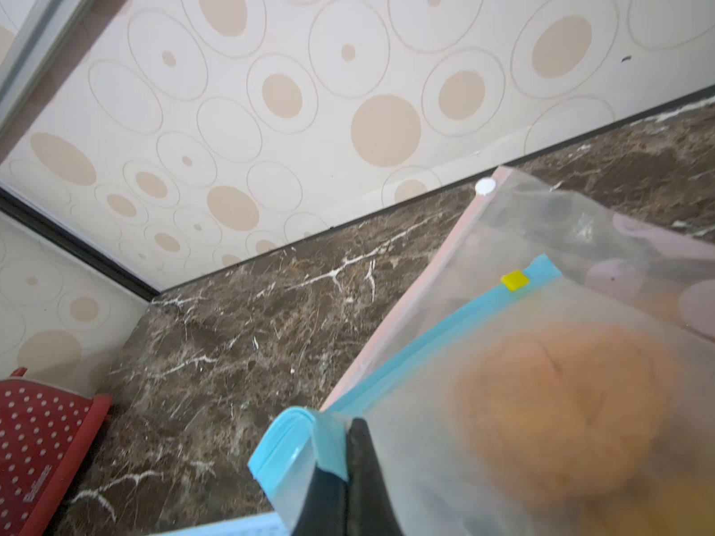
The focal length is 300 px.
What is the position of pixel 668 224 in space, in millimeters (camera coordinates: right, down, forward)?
(280, -37, 279)

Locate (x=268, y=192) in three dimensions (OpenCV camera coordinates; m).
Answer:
(-0.167, -0.133, 0.555)

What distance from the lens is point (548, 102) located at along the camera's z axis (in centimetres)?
39.6

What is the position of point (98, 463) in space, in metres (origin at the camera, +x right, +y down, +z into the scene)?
(-0.434, 0.306, 0.486)

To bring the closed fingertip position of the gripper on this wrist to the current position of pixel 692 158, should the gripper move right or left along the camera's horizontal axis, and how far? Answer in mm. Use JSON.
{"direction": "right", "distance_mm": 331}

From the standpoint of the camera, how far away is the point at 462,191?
1.431 ft

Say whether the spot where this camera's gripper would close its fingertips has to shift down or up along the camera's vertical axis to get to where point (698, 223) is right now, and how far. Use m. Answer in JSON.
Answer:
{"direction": "up", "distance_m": 0.086}

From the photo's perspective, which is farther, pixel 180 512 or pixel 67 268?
pixel 67 268

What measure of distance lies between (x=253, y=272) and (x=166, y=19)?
0.382m

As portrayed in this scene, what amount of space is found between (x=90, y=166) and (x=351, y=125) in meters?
0.508

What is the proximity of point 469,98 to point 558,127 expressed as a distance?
5.05 inches

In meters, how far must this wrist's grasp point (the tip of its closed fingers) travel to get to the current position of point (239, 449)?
0.346

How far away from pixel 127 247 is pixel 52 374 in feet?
0.970

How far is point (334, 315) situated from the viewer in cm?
42.0

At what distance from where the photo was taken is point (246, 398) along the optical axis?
0.409 meters

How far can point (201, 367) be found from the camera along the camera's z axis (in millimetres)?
501

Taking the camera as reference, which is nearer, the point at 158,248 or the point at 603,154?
the point at 603,154

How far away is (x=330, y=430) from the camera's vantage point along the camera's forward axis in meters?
0.087

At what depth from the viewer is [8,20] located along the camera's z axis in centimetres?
37.7

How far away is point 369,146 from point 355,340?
0.918 ft

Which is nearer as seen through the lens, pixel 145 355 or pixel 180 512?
pixel 180 512

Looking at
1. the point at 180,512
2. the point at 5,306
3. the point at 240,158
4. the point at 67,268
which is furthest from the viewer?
the point at 67,268

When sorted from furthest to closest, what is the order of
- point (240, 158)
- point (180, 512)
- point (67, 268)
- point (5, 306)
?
point (67, 268)
point (5, 306)
point (240, 158)
point (180, 512)

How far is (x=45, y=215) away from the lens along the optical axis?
2.148ft

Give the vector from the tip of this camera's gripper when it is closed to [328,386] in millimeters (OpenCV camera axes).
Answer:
(-32, 82, 262)

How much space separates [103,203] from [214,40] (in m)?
0.448

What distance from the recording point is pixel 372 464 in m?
0.074
